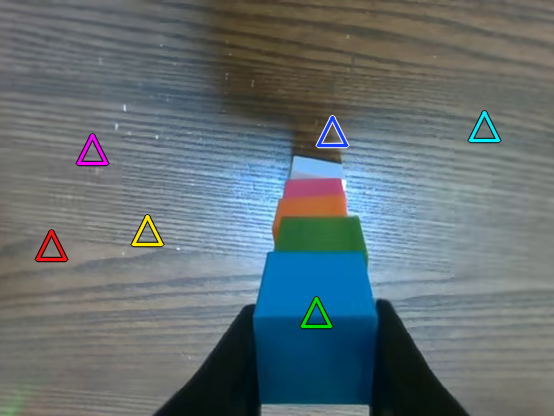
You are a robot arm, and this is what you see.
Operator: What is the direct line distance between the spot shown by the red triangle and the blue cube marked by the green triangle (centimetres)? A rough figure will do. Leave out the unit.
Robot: 20
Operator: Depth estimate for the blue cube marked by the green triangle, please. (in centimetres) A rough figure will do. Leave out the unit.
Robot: 8
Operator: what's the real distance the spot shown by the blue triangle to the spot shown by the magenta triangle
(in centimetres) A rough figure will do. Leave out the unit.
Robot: 12
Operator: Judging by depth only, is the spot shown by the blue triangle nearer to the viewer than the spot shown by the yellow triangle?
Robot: Yes.
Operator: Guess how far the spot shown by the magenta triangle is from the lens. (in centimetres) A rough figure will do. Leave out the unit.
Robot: 20
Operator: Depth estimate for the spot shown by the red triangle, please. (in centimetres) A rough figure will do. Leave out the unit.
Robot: 23
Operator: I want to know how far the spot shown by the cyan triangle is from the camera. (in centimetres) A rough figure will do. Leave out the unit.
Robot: 18
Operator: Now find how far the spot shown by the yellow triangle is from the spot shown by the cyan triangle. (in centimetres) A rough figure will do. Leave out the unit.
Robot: 19
